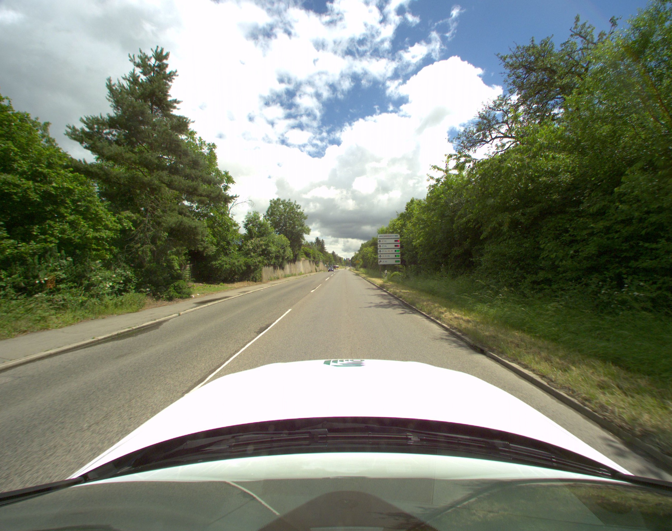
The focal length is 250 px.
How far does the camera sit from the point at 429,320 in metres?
6.80

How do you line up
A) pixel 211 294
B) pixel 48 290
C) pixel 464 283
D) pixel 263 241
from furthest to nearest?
pixel 263 241 → pixel 211 294 → pixel 464 283 → pixel 48 290

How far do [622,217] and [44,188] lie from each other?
15592mm

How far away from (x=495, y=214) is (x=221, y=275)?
21.0m

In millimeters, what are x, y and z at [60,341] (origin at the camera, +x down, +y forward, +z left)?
(1816, 5997, 6690)

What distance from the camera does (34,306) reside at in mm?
6688

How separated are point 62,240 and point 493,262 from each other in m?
15.4

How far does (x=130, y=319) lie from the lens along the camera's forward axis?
27.5 ft

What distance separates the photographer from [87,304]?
27.9 feet

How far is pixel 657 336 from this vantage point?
4.19m

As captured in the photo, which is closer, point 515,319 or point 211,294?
point 515,319

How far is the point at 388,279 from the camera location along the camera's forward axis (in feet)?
77.3

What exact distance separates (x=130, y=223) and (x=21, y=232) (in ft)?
8.90

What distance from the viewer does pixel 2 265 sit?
23.7ft

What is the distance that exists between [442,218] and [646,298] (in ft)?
33.1

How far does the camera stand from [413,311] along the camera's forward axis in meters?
8.20

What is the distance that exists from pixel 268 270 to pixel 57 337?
73.0ft

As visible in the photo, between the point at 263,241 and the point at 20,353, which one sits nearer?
the point at 20,353

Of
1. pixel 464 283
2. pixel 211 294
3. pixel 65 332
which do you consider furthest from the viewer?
pixel 211 294

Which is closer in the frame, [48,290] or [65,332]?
[65,332]

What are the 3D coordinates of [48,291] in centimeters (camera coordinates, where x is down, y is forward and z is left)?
(83, 765, 890)

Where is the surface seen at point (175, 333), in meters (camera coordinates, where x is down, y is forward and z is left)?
(1.82, 6.66, 4.38)

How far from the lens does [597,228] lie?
20.8 ft
